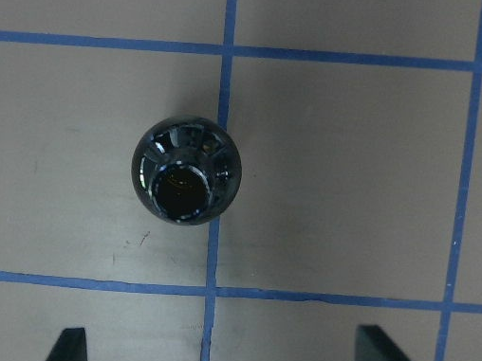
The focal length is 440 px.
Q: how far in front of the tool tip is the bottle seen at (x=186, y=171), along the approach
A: About 7.1 cm.
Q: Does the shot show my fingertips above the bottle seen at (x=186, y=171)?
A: No.
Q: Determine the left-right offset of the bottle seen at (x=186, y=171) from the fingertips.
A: Left: 1.1 cm.
